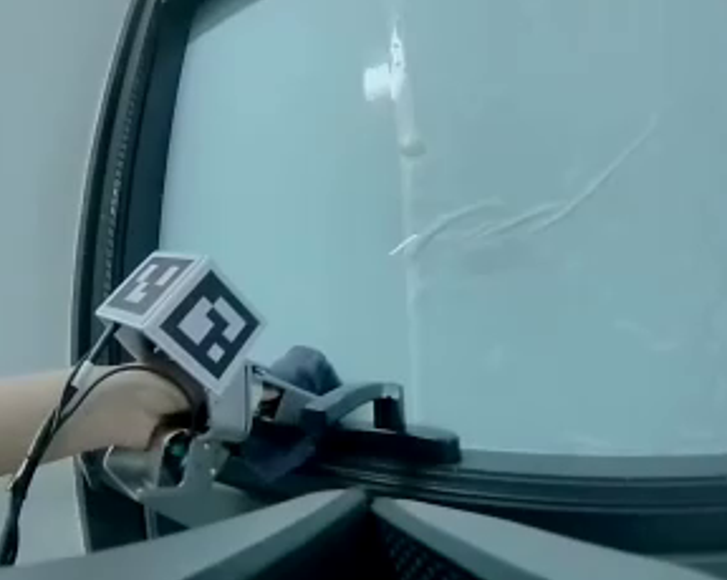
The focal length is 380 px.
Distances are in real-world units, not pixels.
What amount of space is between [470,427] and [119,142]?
0.58m

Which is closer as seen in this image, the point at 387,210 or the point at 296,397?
the point at 296,397

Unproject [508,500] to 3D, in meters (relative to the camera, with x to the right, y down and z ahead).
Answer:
(0.095, 0.137, 0.219)

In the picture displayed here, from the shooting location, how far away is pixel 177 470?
23.0cm

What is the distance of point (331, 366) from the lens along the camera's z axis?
13.70 inches

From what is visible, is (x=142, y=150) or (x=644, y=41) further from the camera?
(x=142, y=150)

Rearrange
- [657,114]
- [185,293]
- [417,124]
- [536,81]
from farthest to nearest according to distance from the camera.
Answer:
1. [417,124]
2. [536,81]
3. [657,114]
4. [185,293]

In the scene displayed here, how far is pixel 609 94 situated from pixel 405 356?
11.90 inches

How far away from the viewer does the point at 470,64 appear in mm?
349

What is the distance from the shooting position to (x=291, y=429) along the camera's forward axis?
11.44 inches

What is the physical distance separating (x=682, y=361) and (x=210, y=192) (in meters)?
0.55

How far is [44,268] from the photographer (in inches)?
17.35

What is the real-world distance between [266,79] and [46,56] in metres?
0.37

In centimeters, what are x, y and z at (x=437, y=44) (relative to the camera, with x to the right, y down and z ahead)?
(7.9, -26.3, 36.7)

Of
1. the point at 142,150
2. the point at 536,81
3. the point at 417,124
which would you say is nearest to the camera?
the point at 536,81

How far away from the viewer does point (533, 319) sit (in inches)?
11.76

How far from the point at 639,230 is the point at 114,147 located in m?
0.64

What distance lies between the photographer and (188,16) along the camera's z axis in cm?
57.0

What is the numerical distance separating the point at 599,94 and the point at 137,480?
0.48 meters

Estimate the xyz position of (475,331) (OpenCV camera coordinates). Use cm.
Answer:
(9.7, 3.5, 31.9)

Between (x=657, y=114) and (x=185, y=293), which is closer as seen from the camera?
(x=185, y=293)

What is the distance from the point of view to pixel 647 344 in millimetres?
256

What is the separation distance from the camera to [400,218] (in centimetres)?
36.4
